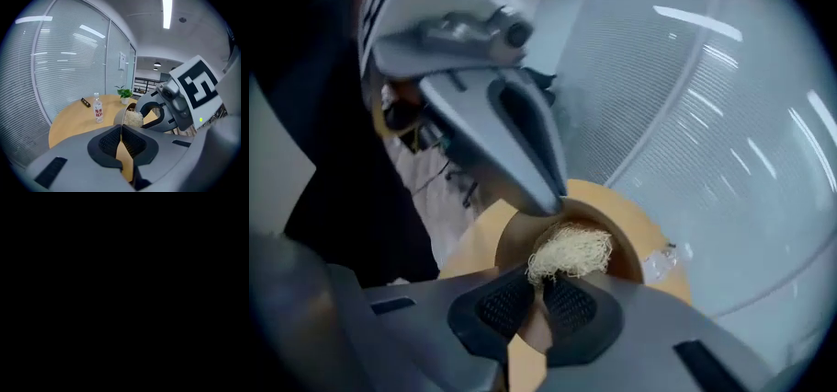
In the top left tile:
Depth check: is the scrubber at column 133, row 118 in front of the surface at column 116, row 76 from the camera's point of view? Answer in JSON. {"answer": true}
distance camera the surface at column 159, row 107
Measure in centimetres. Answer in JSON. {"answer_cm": 10.2}
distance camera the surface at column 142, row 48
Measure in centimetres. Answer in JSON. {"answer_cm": 229.1}
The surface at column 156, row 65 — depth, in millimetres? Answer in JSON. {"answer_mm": 3717}
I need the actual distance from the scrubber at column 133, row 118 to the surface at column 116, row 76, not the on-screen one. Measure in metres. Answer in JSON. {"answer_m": 1.479}
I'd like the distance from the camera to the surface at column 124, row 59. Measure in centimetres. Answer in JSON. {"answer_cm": 161.2}
